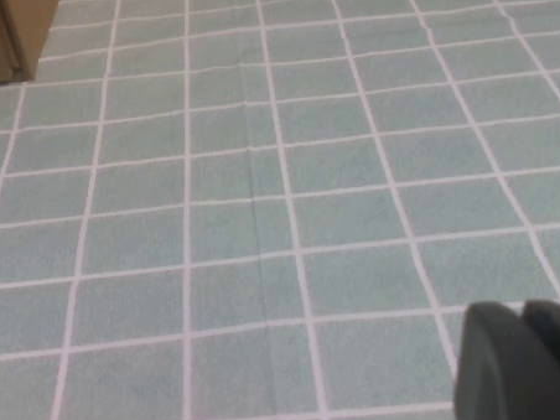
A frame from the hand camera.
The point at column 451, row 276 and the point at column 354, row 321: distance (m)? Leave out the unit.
0.046
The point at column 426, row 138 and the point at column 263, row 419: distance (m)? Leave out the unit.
0.182
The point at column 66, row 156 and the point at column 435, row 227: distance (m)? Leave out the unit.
0.190
